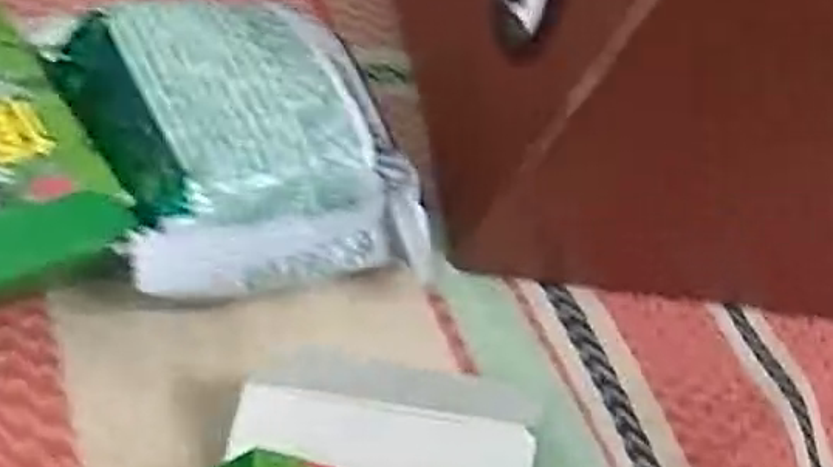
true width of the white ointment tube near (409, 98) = Can't see any white ointment tube.
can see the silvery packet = True.
